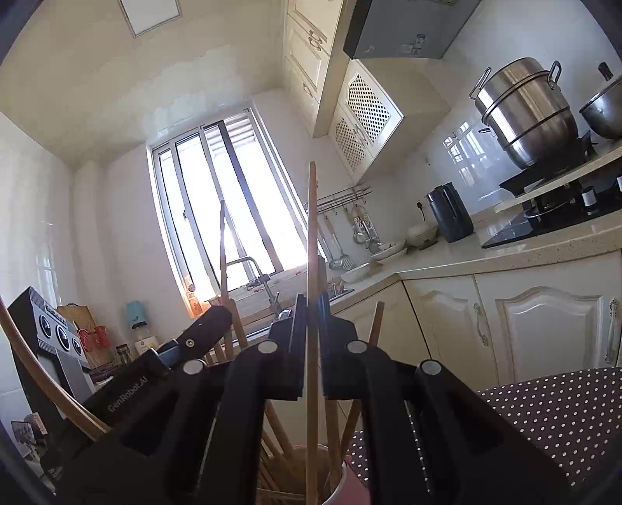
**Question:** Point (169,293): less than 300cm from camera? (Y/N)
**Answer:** Y

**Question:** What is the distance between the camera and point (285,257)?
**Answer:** ~154cm

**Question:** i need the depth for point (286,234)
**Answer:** ~157cm

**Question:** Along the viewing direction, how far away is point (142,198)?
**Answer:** ~137cm

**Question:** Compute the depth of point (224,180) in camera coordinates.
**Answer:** ~159cm

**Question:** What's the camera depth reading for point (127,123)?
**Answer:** ~118cm

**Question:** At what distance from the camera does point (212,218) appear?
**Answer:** ~153cm

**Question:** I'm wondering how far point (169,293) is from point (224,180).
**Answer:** ~86cm

